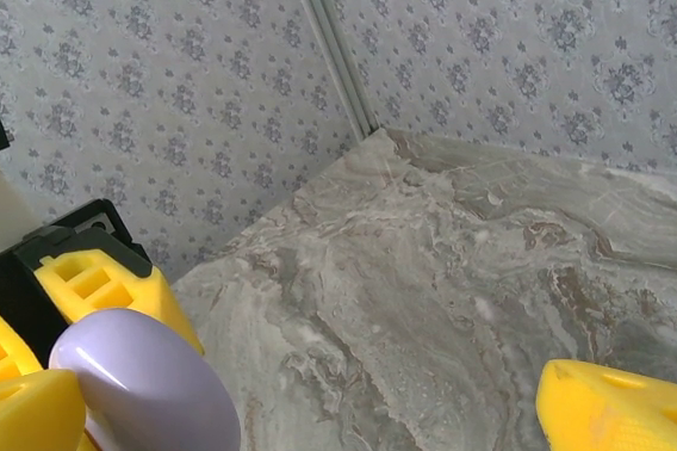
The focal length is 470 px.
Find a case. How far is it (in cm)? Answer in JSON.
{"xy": [149, 407], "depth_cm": 8.9}
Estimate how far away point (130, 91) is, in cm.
71.4
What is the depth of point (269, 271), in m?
0.674
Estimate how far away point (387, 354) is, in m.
0.475
